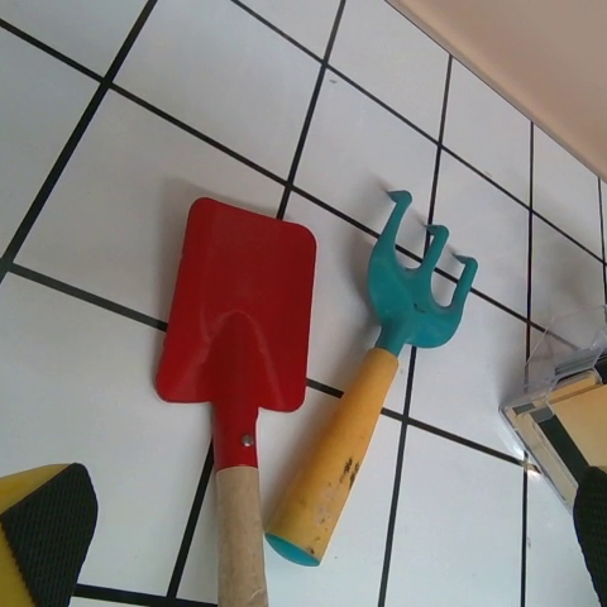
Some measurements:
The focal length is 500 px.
[request] Suppose the picture is reflected across a vertical line. Would the yellow handle at pixel (349, 443) then sit to the right or left of the tan card at pixel (602, 430)?
[reply] right
[request] If this photo were rotated 360 degrees, which side would the tan card at pixel (602, 430) be on, left or right?
[reply] right
[request] With x increasing toward the image's left edge, which of the yellow handle at pixel (349, 443) or the red shovel at pixel (238, 304) has the smaller x?
[reply] the yellow handle
